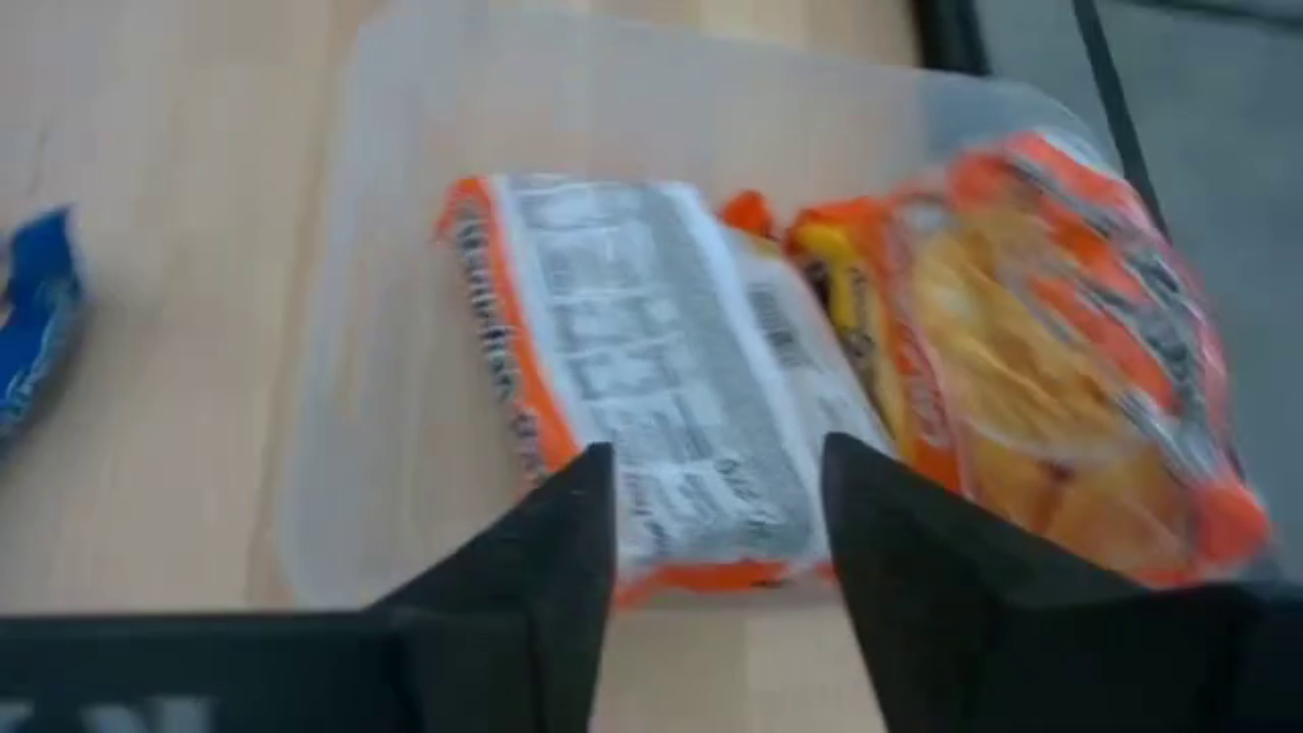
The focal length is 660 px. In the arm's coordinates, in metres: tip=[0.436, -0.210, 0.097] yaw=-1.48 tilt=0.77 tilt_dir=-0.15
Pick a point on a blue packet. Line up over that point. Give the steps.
Blue packet: at (43, 288)
Spot straight below the gripper: (612, 546)
Gap right in the picture: about -0.158 m
Gap up in the picture: about 0.061 m
Picture right, in the arm's axes = (cos(yaw), sin(yaw)) = (cos(-1.48), sin(-1.48)) = (0.091, -0.996)
Picture up, in the arm's axes = (-sin(yaw), cos(yaw)) = (0.996, 0.091)
Move = gap right * picture right + gap up * picture up = -0.158 * (0.091, -0.996) + 0.061 * (0.996, 0.091) = (0.046, 0.163) m
Goal = tip + move = (0.436, -0.210) + (0.046, 0.163) = (0.482, -0.047) m
Length of the move = sqrt(0.046^2 + 0.163^2) = 0.169 m
Lined up already (within 0.02 m)? 0.169 >= 0.02, so no
